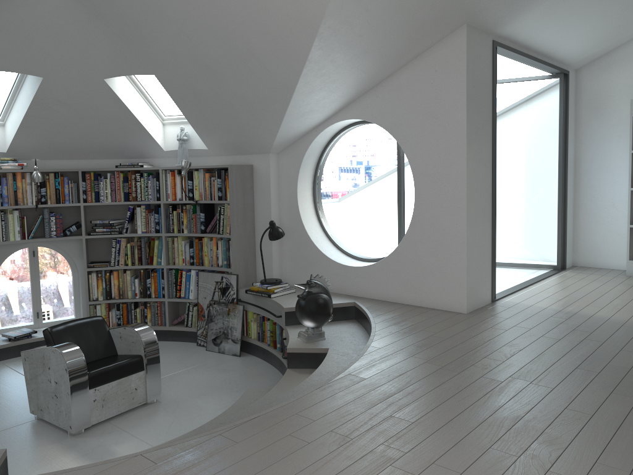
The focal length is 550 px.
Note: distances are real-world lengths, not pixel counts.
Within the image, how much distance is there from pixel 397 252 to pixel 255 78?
2046mm

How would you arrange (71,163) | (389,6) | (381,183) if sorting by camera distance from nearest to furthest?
(389,6)
(71,163)
(381,183)

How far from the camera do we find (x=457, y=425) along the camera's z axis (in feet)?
8.70

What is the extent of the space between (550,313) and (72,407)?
154 inches

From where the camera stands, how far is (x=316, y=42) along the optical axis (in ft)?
13.2

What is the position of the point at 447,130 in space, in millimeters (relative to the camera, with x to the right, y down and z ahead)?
(1130, -779, 4735)

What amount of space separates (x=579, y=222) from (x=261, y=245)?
4.11m

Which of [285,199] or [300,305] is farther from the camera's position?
[285,199]

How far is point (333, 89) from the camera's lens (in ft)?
16.2

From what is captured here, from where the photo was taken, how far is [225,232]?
6088 millimetres

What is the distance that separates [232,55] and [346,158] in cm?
3155

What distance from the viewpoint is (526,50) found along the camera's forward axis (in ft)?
18.3

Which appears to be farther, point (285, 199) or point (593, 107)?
point (593, 107)

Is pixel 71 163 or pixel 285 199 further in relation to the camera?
pixel 71 163

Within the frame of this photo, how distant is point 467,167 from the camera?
183 inches

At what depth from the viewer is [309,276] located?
593 centimetres

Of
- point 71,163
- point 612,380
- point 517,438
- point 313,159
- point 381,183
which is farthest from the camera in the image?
point 381,183

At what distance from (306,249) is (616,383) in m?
3.40

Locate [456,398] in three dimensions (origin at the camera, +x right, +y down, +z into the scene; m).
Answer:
(0.76, 0.96, 2.97)

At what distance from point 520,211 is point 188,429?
25817mm

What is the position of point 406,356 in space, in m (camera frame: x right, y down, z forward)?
(0.60, 0.91, 3.67)

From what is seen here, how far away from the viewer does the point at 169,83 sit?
5351 millimetres

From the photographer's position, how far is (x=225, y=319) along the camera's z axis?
6.00 meters
